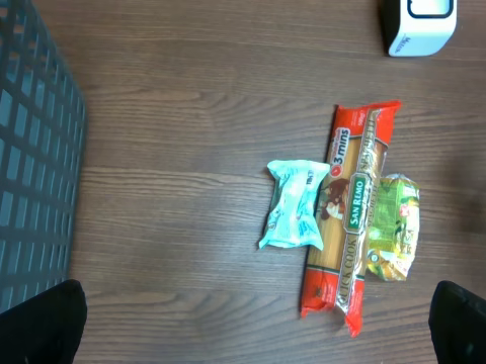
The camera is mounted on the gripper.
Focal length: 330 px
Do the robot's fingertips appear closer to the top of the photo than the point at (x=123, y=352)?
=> Yes.
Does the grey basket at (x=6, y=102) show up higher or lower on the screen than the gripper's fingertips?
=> In the image, the grey basket at (x=6, y=102) appears higher than the gripper's fingertips.
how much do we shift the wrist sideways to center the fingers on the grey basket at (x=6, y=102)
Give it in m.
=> Should be 0.193 metres left.
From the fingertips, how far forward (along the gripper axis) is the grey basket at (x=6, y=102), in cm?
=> Still 18.5 centimetres.
